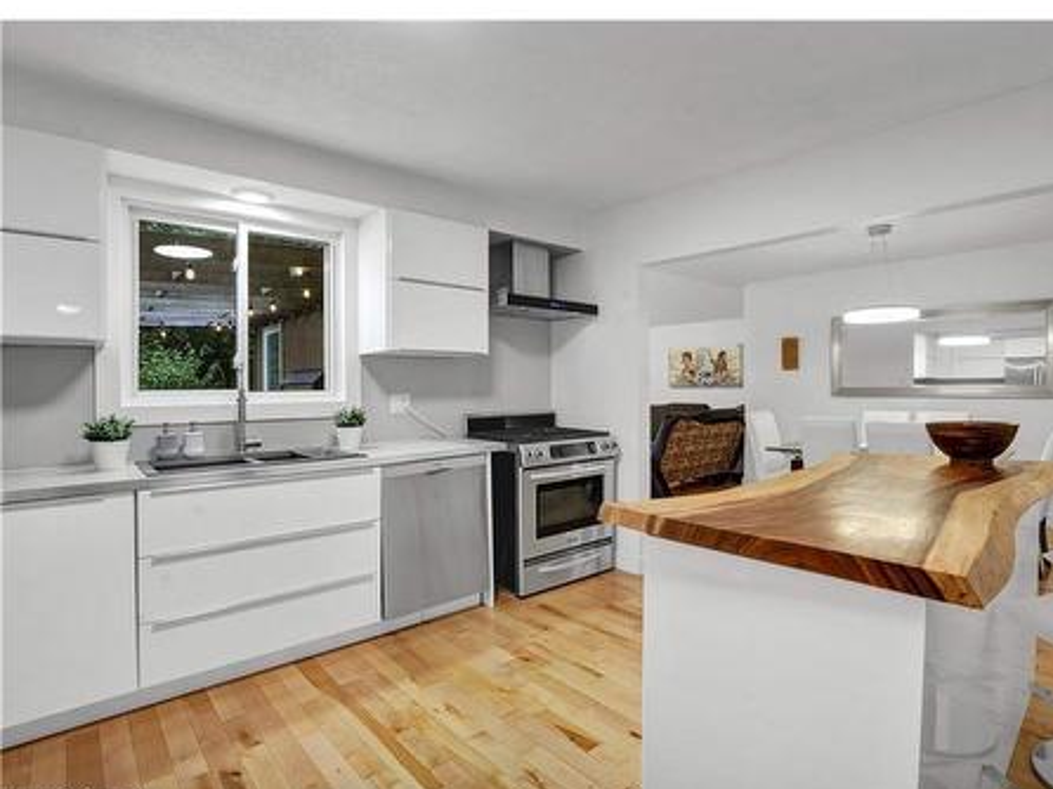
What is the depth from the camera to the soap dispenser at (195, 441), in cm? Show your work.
Edges: (193, 422), (193, 457)
Physical size parallel to the image plane ≈ 15.5 cm
Size in the image = 457 - 422 = 35 px
Focal length ≈ 590 px
Depth = focal length · physical size / size in the image = 590 · 15.5 / 35 = 261.3 cm
